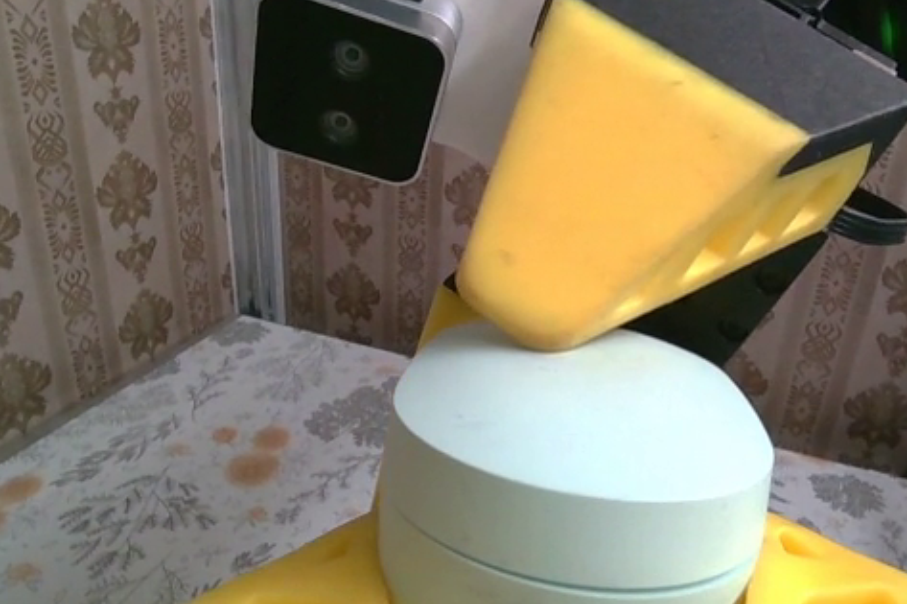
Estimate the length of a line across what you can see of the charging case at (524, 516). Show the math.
Physical span ≈ 3.5 cm
Opposite edges: (381, 501), (760, 543)
Span in pixels = √((760 - 381)² + (543 - 501)²) = 381 px
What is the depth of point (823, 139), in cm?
8.6
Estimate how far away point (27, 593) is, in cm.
45.8
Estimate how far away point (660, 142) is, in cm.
8.3
